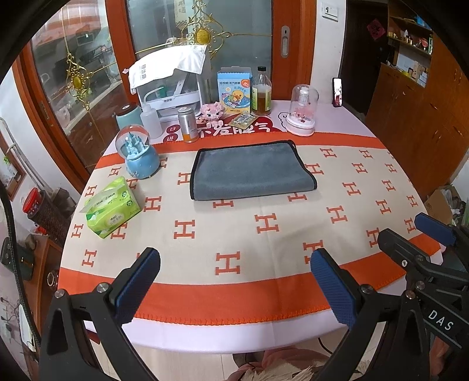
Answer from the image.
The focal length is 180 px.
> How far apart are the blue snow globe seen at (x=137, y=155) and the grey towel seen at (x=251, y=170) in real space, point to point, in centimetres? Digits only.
30.5
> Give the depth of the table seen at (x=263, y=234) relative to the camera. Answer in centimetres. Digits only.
35.8
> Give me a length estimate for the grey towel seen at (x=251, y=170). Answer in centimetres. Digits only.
29.7
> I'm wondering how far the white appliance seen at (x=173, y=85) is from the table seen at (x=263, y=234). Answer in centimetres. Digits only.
60.7
